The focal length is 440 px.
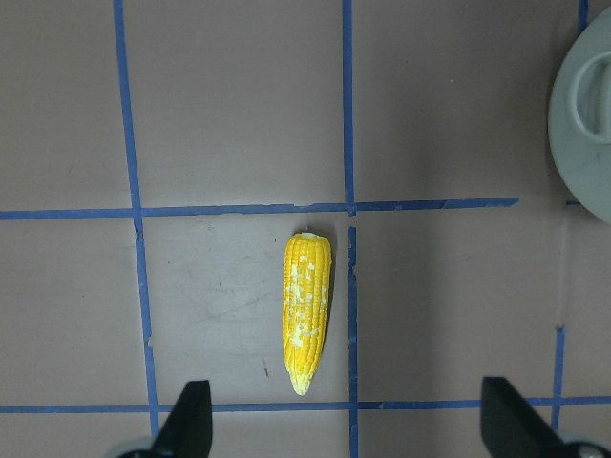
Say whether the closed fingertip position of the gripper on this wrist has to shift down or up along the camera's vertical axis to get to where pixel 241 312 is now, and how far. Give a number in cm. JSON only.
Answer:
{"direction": "down", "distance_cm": 3.8}

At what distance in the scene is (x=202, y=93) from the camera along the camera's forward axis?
46.5cm

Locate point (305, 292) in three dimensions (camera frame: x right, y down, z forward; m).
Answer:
(-0.004, 0.065, 0.448)

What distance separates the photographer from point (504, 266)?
19.28 inches

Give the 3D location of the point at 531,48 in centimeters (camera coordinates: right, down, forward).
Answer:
(22.8, -18.5, 45.3)

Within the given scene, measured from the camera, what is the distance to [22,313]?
507mm

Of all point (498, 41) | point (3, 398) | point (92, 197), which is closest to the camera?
point (498, 41)

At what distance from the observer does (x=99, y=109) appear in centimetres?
46.9

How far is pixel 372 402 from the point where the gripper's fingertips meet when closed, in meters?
0.391

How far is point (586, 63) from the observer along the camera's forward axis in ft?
1.317

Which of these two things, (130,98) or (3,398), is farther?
(3,398)

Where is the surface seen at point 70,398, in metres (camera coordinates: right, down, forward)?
(-0.285, 0.202, 0.523)

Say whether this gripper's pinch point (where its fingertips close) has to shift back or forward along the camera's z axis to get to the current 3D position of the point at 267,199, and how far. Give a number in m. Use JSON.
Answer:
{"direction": "forward", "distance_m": 0.322}

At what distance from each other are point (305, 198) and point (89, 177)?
23.7cm

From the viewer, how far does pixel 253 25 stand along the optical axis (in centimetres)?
45.3

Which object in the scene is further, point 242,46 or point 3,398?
point 3,398

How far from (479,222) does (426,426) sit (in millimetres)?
249

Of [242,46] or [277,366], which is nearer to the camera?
[242,46]

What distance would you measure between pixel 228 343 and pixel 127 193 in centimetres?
20.3

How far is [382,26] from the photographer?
1.481 feet

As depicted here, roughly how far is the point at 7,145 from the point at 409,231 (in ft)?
1.466

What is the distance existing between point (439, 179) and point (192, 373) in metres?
0.357

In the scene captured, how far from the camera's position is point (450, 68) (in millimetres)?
457

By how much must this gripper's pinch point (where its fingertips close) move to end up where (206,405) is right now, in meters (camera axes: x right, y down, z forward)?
(-0.045, -0.002, -0.020)

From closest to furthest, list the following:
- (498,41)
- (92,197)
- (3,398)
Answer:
(498,41), (92,197), (3,398)

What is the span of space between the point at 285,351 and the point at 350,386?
0.332ft

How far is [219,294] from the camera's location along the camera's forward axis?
500 mm
